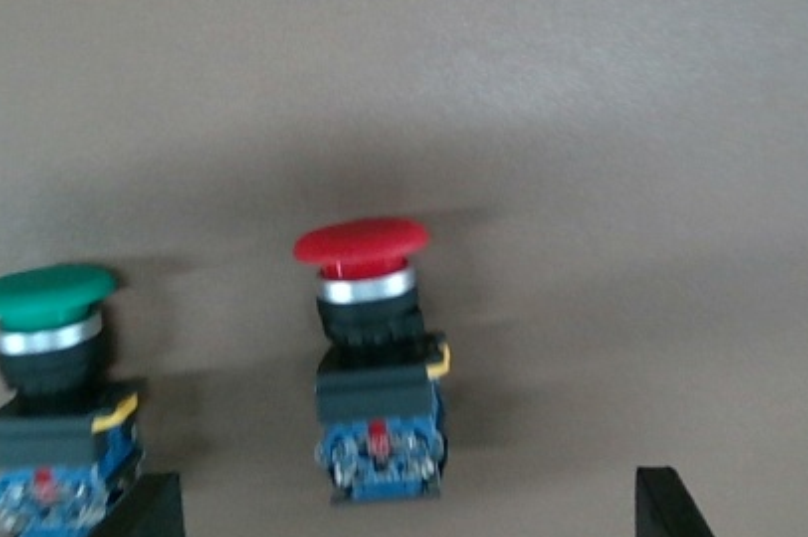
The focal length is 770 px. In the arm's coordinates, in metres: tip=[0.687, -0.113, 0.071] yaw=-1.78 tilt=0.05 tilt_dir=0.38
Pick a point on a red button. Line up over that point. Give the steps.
Red button: pixel (365, 249)
Where the gripper would land: (426, 396)
Error right in the picture ≈ -0.016 m
Error up in the picture ≈ 0.043 m
Picture right, in the arm's axes = (cos(yaw), sin(yaw)) = (cos(-1.78), sin(-1.78)) = (-0.208, -0.978)
Picture up, in the arm's axes = (-sin(yaw), cos(yaw)) = (0.978, -0.208)
Move = error right × picture right + error up × picture up = -0.016 × (-0.208, -0.978) + 0.043 × (0.978, -0.208) = (0.045, 0.007) m
Target = tip + move = (0.687, -0.113) + (0.045, 0.007) = (0.732, -0.106) m
Distance to move = √(0.045² + 0.007²) = 0.046 m
Lined up before moving (within 0.02 m)? 0.046 ≥ 0.02, so no
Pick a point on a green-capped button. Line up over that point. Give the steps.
Green-capped button: pixel (42, 299)
Where the gripper would land: (426, 396)
Error right in the picture ≈ -0.110 m
Error up in the picture ≈ 0.030 m
Picture right, in the arm's axes = (cos(yaw), sin(yaw)) = (cos(-1.78), sin(-1.78)) = (-0.208, -0.978)
Picture up, in the arm's axes = (-sin(yaw), cos(yaw)) = (0.978, -0.208)
Move = error right × picture right + error up × picture up = -0.110 × (-0.208, -0.978) + 0.030 × (0.978, -0.208) = (0.052, 0.101) m
Target = tip + move = (0.687, -0.113) + (0.052, 0.101) = (0.739, -0.012) m
Distance to move = √(0.052² + 0.101²) = 0.114 m
Lined up before moving (within 0.02 m)? 0.114 ≥ 0.02, so no
